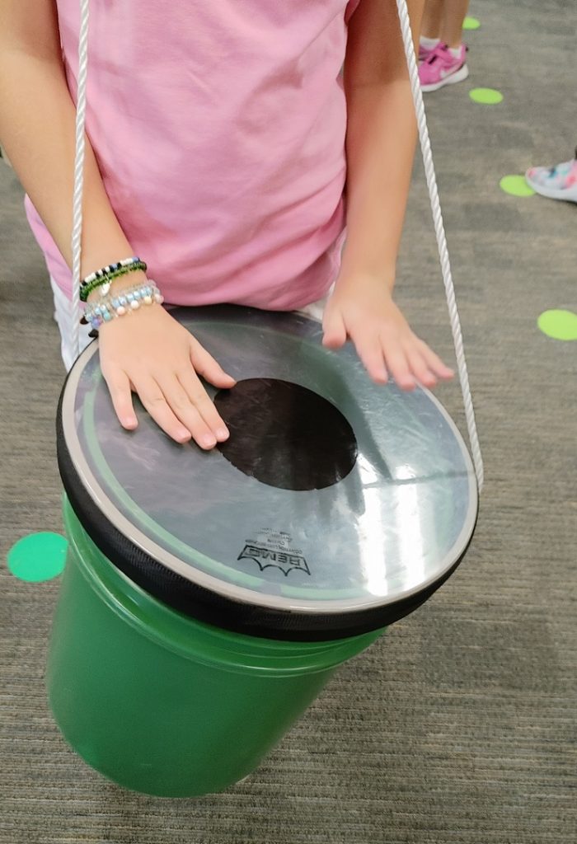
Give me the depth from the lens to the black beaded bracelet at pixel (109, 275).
86.6 cm

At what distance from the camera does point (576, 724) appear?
127.4 cm

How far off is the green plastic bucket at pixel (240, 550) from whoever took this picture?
79.3 cm

